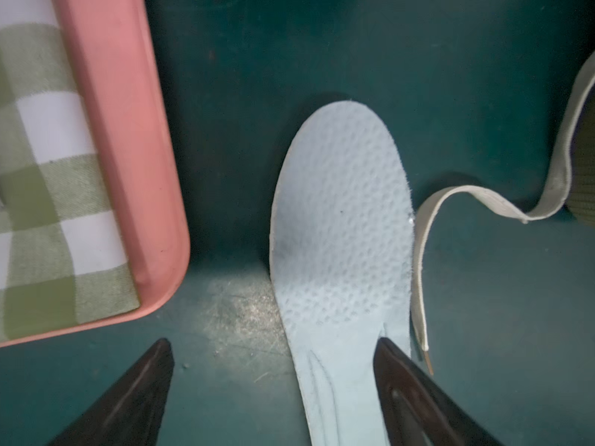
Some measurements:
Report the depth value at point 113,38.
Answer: 99 mm.
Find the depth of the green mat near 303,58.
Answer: 125 mm.
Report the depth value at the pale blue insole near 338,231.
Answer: 138 mm.
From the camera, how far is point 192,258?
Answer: 127 mm.
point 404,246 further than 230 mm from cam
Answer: No.
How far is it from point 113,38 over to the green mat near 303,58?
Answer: 87 mm.
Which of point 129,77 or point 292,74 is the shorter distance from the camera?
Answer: Point 129,77.
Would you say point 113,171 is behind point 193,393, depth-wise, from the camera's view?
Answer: No.
